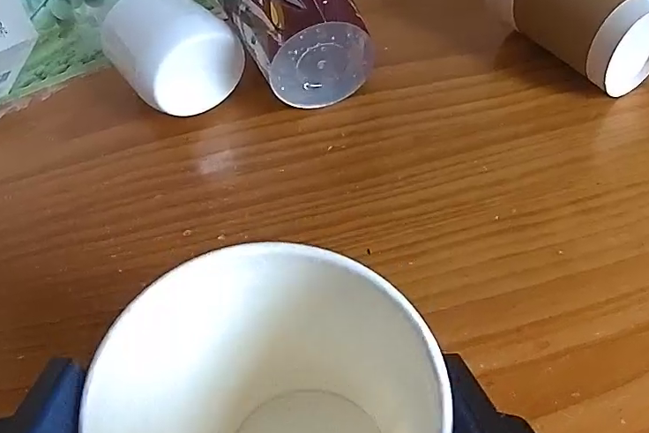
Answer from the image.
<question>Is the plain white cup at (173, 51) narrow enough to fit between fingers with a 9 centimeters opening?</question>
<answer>yes</answer>
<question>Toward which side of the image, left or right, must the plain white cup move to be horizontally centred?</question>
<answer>right</answer>
